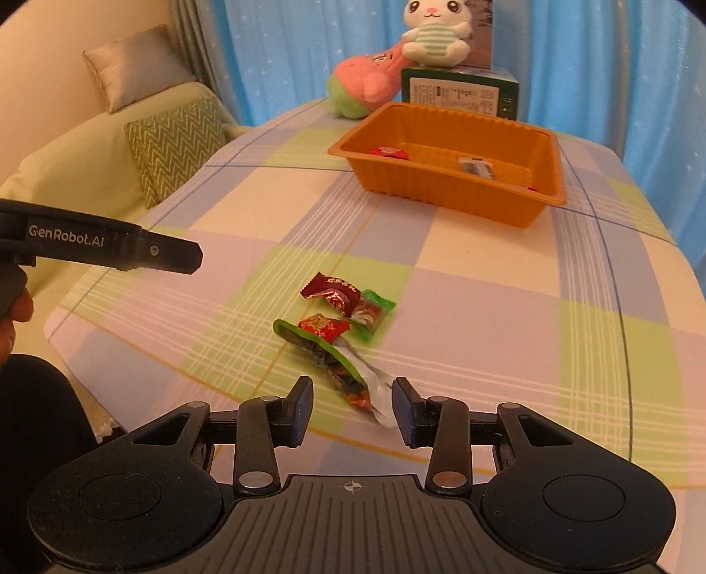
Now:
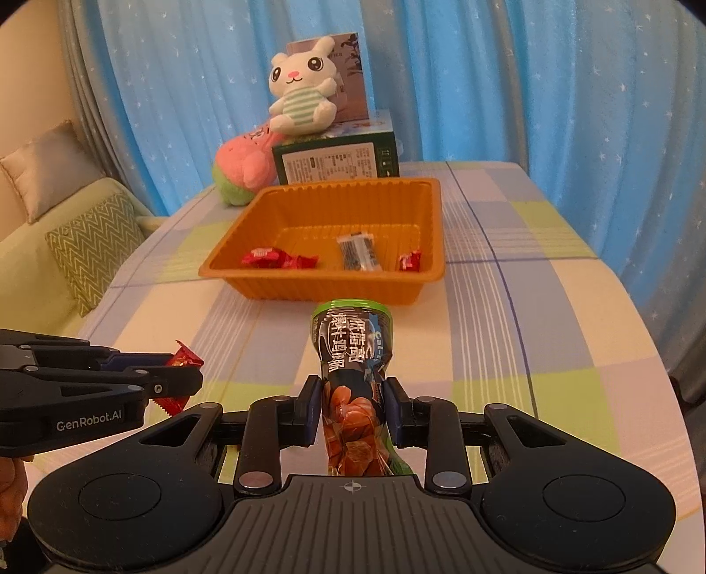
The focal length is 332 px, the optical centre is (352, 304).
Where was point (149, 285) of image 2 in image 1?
[252, 167]
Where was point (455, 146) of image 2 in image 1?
[558, 120]
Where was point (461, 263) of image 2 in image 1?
[566, 210]
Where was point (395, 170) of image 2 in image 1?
[513, 118]
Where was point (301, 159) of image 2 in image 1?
[427, 85]
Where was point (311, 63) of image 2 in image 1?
[450, 5]
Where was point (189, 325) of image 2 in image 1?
[301, 203]
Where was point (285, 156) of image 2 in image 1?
[413, 79]
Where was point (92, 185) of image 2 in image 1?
[181, 87]
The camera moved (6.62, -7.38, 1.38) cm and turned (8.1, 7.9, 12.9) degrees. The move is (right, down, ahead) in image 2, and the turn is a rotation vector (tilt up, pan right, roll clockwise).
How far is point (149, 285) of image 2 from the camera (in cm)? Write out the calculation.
Same point in image 1: (252, 167)
Lens distortion: too large to triangulate
Depth ≈ 47.1 cm
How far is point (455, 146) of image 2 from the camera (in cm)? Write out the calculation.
Same point in image 1: (558, 120)
Lens distortion: too large to triangulate
Depth ≈ 76.1 cm
